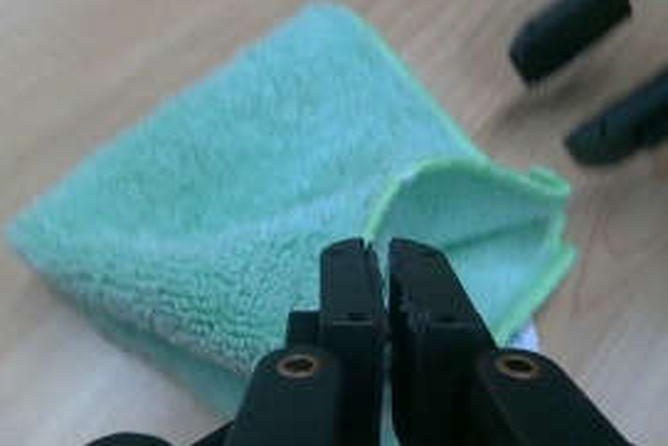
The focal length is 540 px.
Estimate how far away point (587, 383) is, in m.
0.180
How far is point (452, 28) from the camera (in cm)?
21.7
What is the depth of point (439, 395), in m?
0.084
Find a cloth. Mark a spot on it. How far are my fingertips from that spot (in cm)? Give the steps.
Where the fingertips would meet: at (366, 270), depth ≈ 10.8 cm
Cloth: at (228, 230), depth ≈ 15.1 cm
Ahead = object depth - fingertip depth = 15.1 - 10.8 = 4.3 cm
Right of the fingertips ≈ -3.7 cm
Down from the fingertips ≈ -1.3 cm
Distance = √(ahead² + right² + down²) = √(4.3² + (-3.7)² + (-1.3)²) = 5.8 cm
